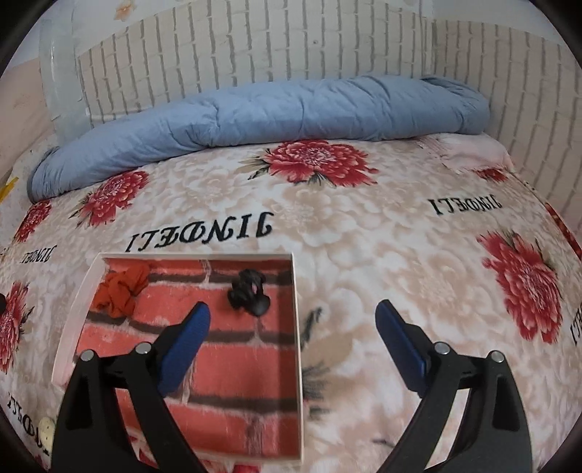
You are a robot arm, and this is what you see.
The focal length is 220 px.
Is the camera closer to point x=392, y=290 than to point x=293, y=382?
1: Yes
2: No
2
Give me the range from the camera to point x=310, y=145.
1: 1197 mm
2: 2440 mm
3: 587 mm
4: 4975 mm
3
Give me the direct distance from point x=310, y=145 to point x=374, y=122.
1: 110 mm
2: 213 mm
2
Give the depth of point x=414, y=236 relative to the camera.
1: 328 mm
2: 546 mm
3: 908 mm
1
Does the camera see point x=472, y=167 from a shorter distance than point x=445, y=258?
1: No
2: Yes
1
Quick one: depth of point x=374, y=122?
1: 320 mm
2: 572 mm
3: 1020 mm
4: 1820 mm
2
